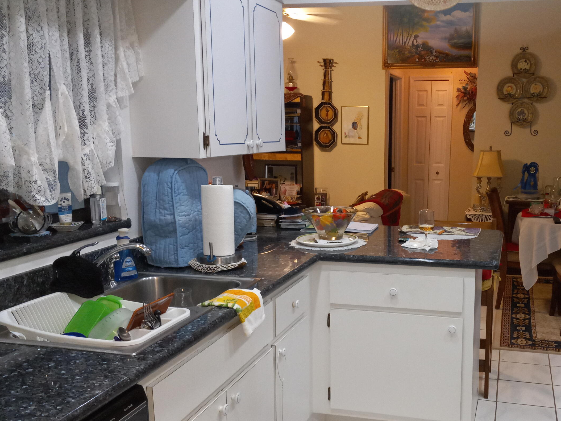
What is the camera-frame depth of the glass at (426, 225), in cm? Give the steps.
Edges: (426, 209), (426, 237)
True size parallel to the image plane ≈ 14.0 cm
Size in pixels = 237 − 209 = 28 px
Focal length ≈ 620 px
Distance from the camera = focal length × true size ÷ size in pixels = 620 × 14.0 ÷ 28 = 310.0 cm
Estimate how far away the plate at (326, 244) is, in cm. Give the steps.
Edges: (296, 239), (355, 242)
True size parallel to the image plane ≈ 30.0 cm
Size in pixels = √((355 − 296)² + (242 − 239)²) = 59 px
Distance from the camera = focal length × true size ÷ size in pixels = 620 × 30.0 ÷ 59 = 315.3 cm
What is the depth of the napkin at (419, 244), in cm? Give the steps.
Edges: (403, 243), (437, 248)
True size parallel to the image plane ≈ 16.6 cm
Size in pixels = √((437 − 403)² + (248 − 243)²) = 34 px
Distance from the camera = focal length × true size ÷ size in pixels = 620 × 16.6 ÷ 34 = 302.7 cm
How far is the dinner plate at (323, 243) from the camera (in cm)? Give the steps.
Edges: (296, 239), (355, 241)
True size parallel to the image plane ≈ 30.0 cm
Size in pixels = √((355 − 296)² + (241 − 239)²) = 59 px
Distance from the camera = focal length × true size ÷ size in pixels = 620 × 30.0 ÷ 59 = 315.3 cm
